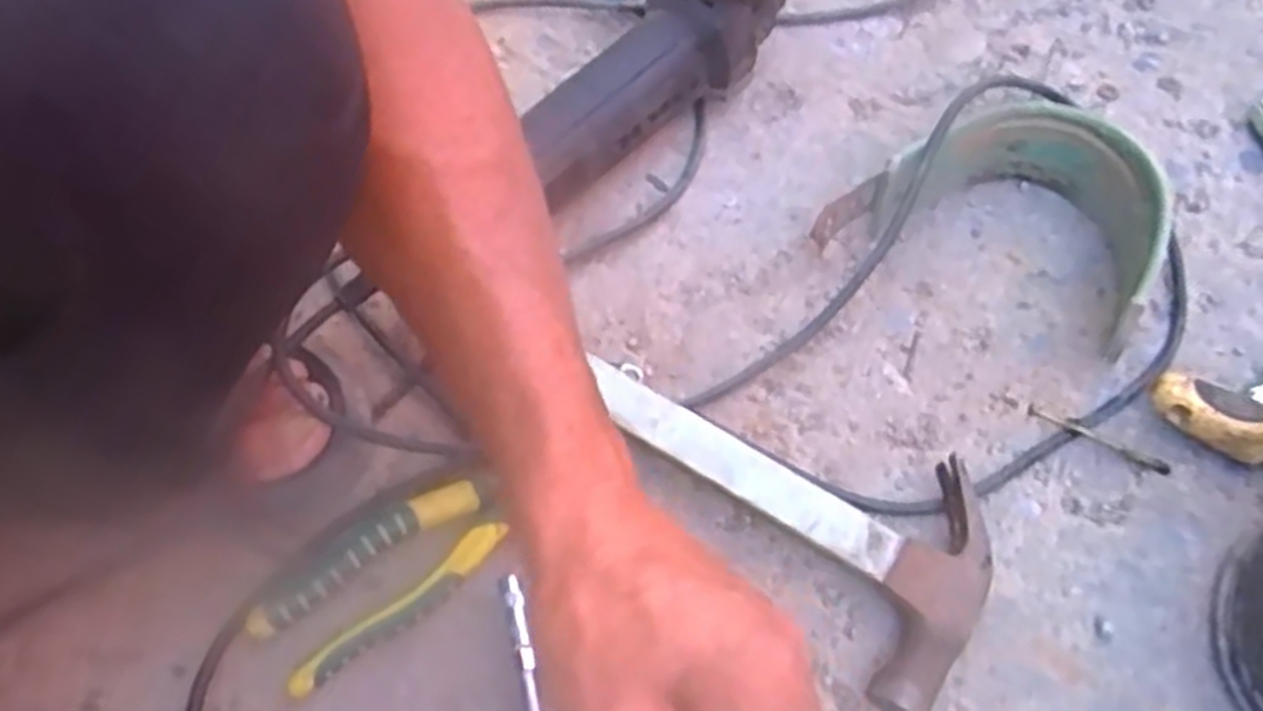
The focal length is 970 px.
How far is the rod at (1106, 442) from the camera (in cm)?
53.2
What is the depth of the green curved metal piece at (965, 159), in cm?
57.1
